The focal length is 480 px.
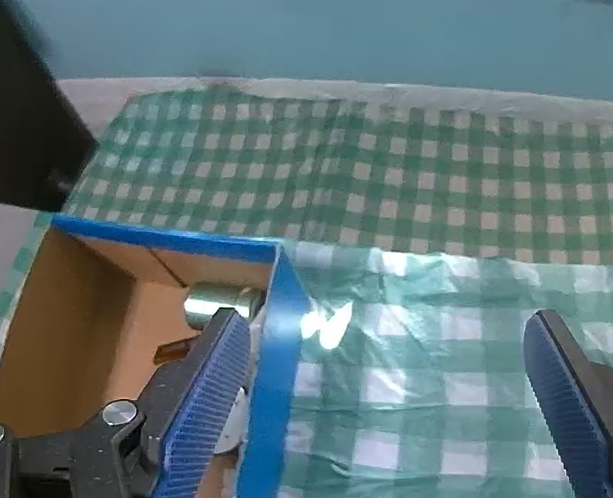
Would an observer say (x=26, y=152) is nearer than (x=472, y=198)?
No

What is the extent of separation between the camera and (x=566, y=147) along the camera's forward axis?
0.808m

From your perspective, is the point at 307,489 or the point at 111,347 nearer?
the point at 307,489

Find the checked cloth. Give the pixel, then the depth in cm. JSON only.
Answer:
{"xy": [486, 393], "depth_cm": 36.0}

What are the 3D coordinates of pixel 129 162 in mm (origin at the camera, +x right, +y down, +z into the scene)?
(-399, -181, 1020)

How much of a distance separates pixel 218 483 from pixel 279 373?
0.120 metres

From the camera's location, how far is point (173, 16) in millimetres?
874

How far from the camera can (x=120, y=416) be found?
0.273ft

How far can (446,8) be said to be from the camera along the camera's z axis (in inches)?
27.75

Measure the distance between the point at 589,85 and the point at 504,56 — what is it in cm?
18.1

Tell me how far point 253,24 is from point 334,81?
203mm

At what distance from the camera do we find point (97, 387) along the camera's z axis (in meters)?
0.427

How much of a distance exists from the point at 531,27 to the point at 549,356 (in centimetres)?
77.3

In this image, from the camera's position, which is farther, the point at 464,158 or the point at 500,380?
the point at 464,158

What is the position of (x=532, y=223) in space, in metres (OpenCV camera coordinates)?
(0.390, -0.039, 0.773)

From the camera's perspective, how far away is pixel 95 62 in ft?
3.461

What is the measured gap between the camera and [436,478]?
1.107ft

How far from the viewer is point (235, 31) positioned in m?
0.876

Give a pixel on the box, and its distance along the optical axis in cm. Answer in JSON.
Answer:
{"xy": [93, 283], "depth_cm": 44.9}
